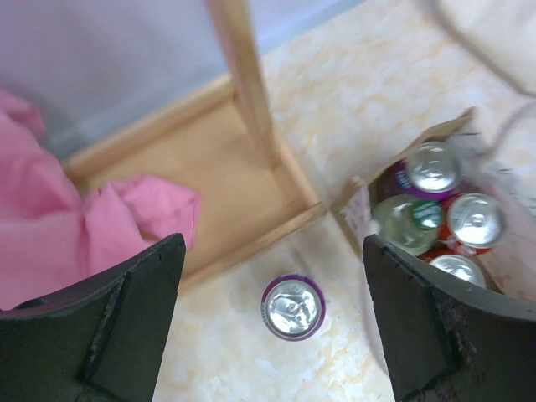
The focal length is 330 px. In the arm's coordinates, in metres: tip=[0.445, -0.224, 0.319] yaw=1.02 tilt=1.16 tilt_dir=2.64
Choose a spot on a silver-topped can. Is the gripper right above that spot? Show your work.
Silver-topped can: at (293, 303)
Where the gripper would land: (298, 274)
Error right in the picture ≈ -0.005 m
Error up in the picture ≈ -0.029 m
Picture right, in the arm's axes = (cos(yaw), sin(yaw)) = (cos(1.02), sin(1.02)) = (0.523, 0.852)
Picture up, in the arm's axes = (-sin(yaw), cos(yaw)) = (-0.852, 0.523)
Move = error right × picture right + error up × picture up = -0.005 × (0.523, 0.852) + (-0.029) × (-0.852, 0.523) = (0.022, -0.019) m
Target = tip + move = (0.445, -0.224) + (0.022, -0.019) = (0.467, -0.243) m
Length of the move = √(0.022² + (-0.019)²) = 0.029 m
Lined up (within 0.02 m)? 0.029 ≥ 0.02, so no
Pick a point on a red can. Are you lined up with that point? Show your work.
Red can: at (473, 226)
Where the gripper would land: (298, 274)
Error right in the picture ≈ 0.171 m
Error up in the picture ≈ 0.042 m
Picture right, in the arm's axes = (cos(yaw), sin(yaw)) = (cos(1.02), sin(1.02)) = (0.523, 0.852)
Picture up, in the arm's axes = (-sin(yaw), cos(yaw)) = (-0.852, 0.523)
Move = error right × picture right + error up × picture up = 0.171 × (0.523, 0.852) + 0.042 × (-0.852, 0.523) = (0.054, 0.168) m
Target = tip + move = (0.445, -0.224) + (0.054, 0.168) = (0.499, -0.056) m
Length of the move = √(0.054² + 0.168²) = 0.176 m
Lined up (within 0.02 m)? 0.176 ≥ 0.02, so no
